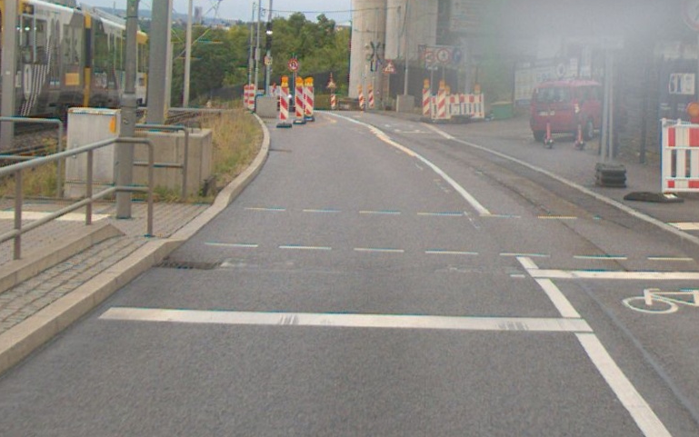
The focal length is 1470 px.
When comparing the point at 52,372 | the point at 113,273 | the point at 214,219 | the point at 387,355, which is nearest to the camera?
the point at 52,372

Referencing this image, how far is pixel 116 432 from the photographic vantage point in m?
6.70

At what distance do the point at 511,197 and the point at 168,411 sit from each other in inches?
551

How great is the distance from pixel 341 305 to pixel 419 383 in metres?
2.69

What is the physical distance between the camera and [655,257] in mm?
13707

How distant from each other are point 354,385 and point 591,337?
2.11m

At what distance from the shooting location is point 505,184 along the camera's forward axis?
23.3 meters

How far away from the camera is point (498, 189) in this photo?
22.3 metres

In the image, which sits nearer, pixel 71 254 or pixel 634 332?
pixel 634 332

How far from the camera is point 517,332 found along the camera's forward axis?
30.4ft

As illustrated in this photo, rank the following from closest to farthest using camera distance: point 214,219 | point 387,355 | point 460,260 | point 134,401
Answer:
point 134,401
point 387,355
point 460,260
point 214,219

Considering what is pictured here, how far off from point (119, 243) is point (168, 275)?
47.7 inches

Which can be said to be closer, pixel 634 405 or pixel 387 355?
pixel 634 405

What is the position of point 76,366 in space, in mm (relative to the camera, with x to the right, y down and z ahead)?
(-1445, 743, 7984)

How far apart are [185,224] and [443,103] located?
43574 mm

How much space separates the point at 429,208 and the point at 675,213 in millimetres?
3072

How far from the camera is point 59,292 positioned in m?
9.96

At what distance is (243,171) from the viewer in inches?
938

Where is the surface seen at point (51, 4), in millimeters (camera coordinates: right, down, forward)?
(-8377, -5751, 41498)

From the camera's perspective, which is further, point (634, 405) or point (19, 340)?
point (19, 340)

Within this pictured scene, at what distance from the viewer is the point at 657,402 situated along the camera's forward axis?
24.1 feet

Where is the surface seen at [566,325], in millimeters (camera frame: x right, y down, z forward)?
(1416, 666, 9577)

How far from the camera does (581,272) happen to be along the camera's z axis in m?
12.5
